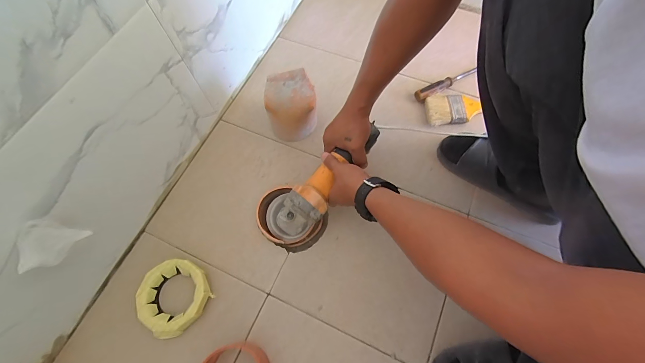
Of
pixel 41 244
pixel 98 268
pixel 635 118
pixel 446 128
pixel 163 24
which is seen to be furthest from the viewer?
pixel 446 128

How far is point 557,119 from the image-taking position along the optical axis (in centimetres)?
30.5

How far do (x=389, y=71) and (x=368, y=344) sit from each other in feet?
1.496

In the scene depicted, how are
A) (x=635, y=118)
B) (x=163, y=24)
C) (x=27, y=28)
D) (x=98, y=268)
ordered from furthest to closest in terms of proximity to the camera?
(x=98, y=268)
(x=163, y=24)
(x=27, y=28)
(x=635, y=118)

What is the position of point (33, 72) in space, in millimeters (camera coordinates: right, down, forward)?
(-338, -128, 337)

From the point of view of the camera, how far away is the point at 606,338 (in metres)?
0.155

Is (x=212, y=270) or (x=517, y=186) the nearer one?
(x=517, y=186)

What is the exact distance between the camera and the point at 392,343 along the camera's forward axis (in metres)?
0.499

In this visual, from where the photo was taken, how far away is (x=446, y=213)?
0.325m

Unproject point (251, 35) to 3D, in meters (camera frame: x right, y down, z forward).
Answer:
(-0.170, -0.352, 0.694)

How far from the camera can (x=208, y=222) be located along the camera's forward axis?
1.922 ft

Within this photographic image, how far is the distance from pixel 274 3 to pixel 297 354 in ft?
2.587

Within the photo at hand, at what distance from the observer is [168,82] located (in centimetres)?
51.5

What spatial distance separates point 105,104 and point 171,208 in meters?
0.245

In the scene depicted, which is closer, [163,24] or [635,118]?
[635,118]

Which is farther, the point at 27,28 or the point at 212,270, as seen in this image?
the point at 212,270

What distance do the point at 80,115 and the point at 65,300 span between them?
0.327 metres

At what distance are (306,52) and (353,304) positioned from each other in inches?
24.40

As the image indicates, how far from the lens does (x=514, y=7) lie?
28.1cm

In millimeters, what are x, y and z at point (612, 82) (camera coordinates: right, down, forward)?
(222, -76, 221)

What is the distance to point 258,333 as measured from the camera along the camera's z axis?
508mm

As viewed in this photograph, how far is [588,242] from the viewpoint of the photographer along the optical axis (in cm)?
29.2

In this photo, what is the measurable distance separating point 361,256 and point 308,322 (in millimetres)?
154
